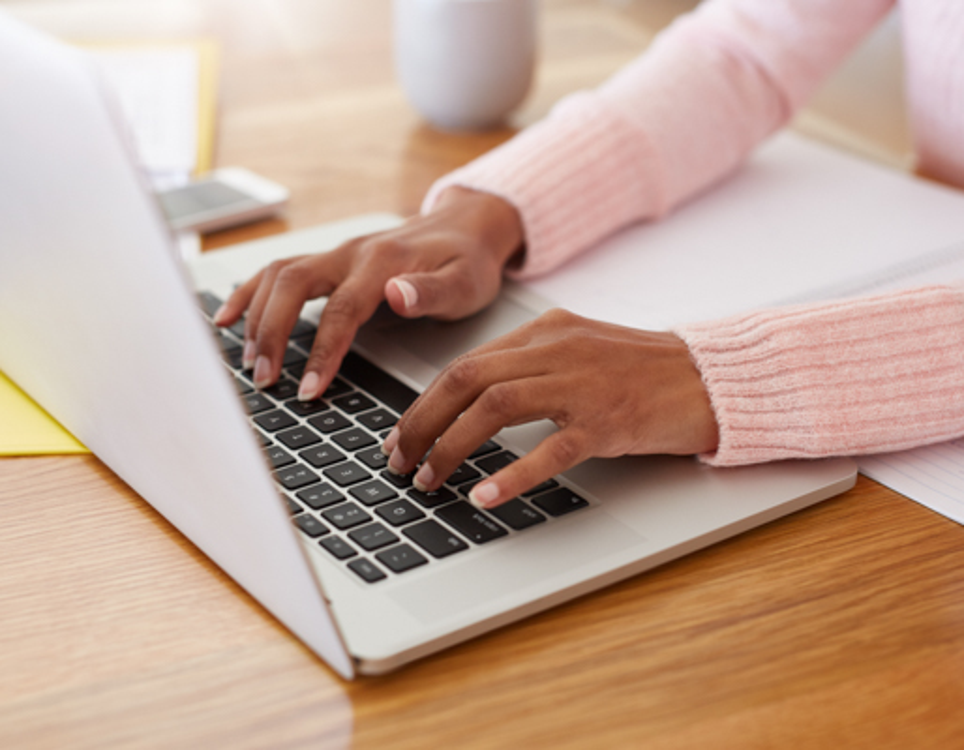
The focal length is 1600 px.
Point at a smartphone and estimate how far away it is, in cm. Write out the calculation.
Location: (222, 201)
Edge pixels: (162, 209), (287, 192)
Span in pixels = sqrt((287 - 162)^2 + (209 - 192)^2) = 126 px
Real span ≈ 9.4 cm
Depth = focal length * real span / span in pixels = 1600 * 9.4 / 126 = 119.4 cm
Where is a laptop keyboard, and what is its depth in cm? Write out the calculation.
Location: (361, 477)
Edge pixels: (199, 297), (492, 540)
Span in pixels = sqrt((492 - 199)^2 + (540 - 297)^2) = 381 px
Real span ≈ 19.6 cm
Depth = focal length * real span / span in pixels = 1600 * 19.6 / 381 = 82.3 cm
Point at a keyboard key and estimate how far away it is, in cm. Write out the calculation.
Location: (377, 383)
Edge pixels: (342, 360), (411, 404)
Span in pixels = sqrt((411 - 342)^2 + (404 - 360)^2) = 82 px
Real span ≈ 4.7 cm
Depth = focal length * real span / span in pixels = 1600 * 4.7 / 82 = 91.7 cm
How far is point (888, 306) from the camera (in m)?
0.883
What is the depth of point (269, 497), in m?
0.684
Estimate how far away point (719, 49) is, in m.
1.250
